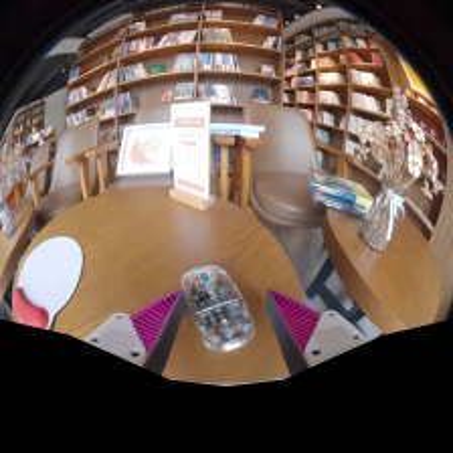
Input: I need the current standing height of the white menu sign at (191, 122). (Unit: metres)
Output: 0.212 m
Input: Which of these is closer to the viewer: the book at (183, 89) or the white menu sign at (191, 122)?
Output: the white menu sign
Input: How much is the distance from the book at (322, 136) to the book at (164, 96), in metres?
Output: 2.432 m
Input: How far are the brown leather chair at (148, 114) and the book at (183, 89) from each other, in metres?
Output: 0.881 m
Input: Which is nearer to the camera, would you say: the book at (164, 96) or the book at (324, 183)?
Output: the book at (324, 183)
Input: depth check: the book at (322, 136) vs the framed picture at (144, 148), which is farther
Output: the book
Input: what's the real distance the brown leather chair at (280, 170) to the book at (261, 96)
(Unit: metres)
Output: 1.231 m
